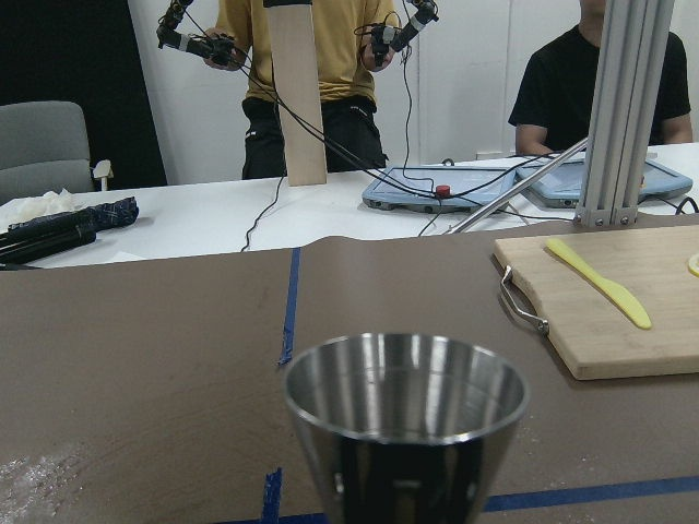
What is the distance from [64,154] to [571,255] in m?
2.20

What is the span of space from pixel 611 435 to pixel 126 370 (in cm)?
38.7

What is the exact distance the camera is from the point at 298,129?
1.17 metres

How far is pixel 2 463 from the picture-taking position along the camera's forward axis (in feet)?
1.17

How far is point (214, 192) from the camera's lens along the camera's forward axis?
1233 mm

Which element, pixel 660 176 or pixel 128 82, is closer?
pixel 660 176

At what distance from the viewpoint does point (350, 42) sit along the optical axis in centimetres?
152.7

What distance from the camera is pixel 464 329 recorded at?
466mm

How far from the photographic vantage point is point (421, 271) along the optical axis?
57.3cm

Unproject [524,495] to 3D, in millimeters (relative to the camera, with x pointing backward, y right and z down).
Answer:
(-305, 105, 139)

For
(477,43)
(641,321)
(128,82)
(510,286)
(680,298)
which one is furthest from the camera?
(477,43)

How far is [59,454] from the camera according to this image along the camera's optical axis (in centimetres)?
36.1

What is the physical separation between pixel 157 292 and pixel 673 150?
1.30 meters

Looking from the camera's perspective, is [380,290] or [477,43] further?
[477,43]

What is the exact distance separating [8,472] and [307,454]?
0.27 meters

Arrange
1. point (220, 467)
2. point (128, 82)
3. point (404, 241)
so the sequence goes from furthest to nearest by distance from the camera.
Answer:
point (128, 82)
point (404, 241)
point (220, 467)

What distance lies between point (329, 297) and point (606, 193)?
14.34 inches

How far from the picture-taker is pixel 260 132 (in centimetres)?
152.7

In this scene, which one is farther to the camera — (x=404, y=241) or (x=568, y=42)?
(x=568, y=42)

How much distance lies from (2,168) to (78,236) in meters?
1.46

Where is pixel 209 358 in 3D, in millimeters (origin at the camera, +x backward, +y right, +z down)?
(-454, -126, 84)

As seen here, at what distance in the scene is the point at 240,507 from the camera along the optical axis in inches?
12.28

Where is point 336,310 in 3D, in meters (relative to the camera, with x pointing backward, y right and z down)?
(-0.511, -0.013, 0.046)
